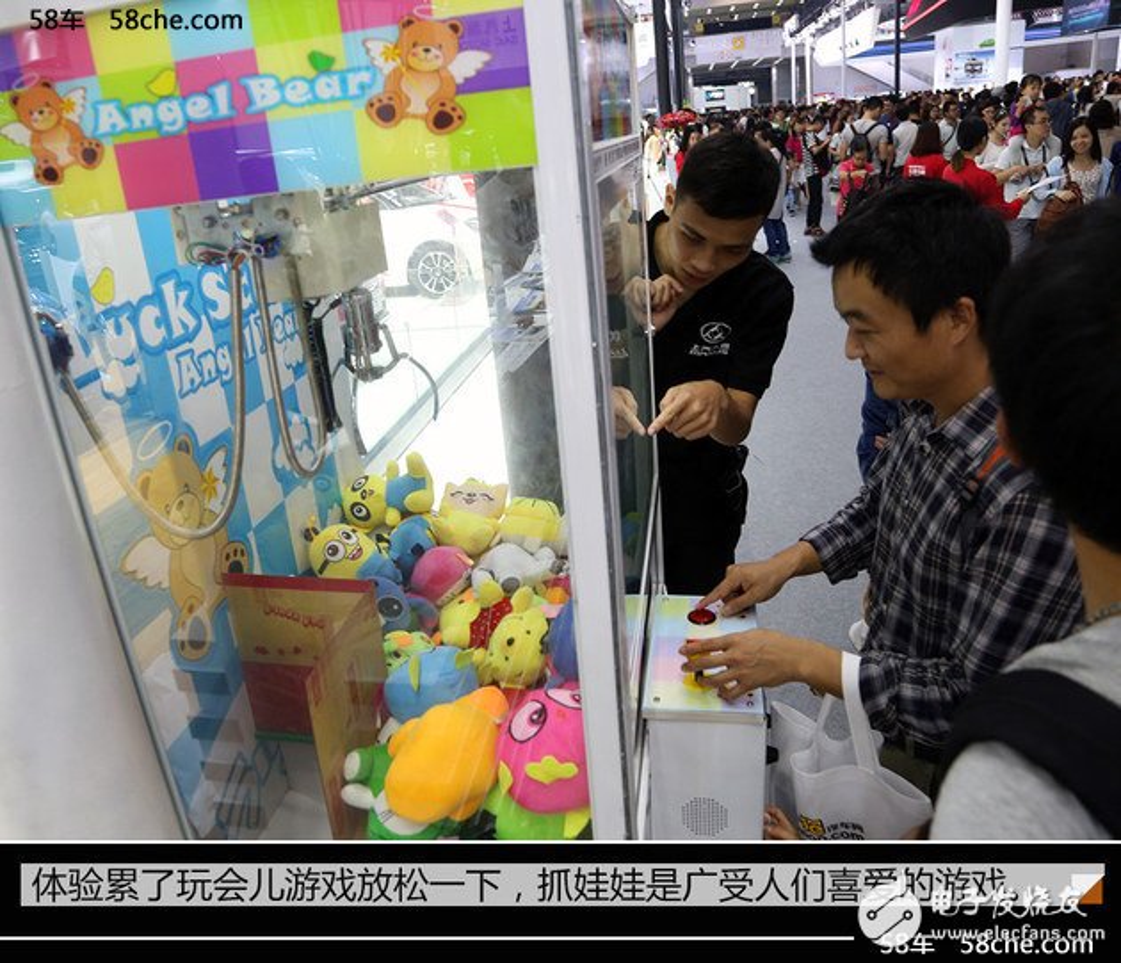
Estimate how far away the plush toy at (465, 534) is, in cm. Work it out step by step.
Edges: (431, 519), (496, 537)
Actual size ≈ 15.4 cm
Apparent size = √((496 - 431)² + (537 - 519)²) = 67 px
Focal length ≈ 860 px
Distance from the camera = focal length · actual size / apparent size = 860 · 15.4 / 67 = 197.7 cm
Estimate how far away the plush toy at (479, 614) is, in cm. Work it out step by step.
Edges: (440, 611), (510, 611)
Actual size ≈ 15.0 cm
Apparent size = 510 - 440 = 70 px
Distance from the camera = focal length · actual size / apparent size = 860 · 15.0 / 70 = 184.3 cm
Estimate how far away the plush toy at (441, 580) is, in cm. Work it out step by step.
Edges: (457, 547), (426, 601)
Actual size ≈ 14.2 cm
Apparent size = √((457 - 426)² + (601 - 547)²) = 62 px
Distance from the camera = focal length · actual size / apparent size = 860 · 14.2 / 62 = 197.0 cm
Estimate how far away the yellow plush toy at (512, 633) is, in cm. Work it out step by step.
Edges: (520, 588), (520, 690)
Actual size ≈ 20.1 cm
Apparent size = 690 - 588 = 102 px
Distance from the camera = focal length · actual size / apparent size = 860 · 20.1 / 102 = 169.5 cm
